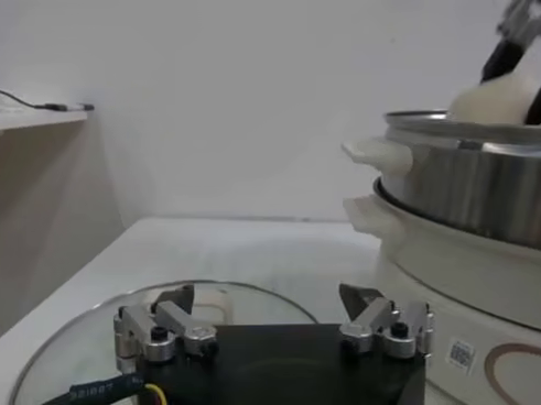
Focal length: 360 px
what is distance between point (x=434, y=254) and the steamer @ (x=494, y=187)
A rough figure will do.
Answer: 7 centimetres
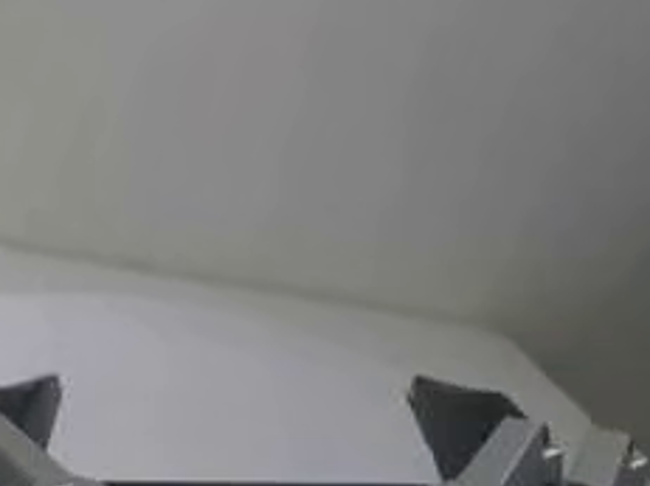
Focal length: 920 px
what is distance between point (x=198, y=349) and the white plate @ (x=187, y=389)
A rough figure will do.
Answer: 3 centimetres
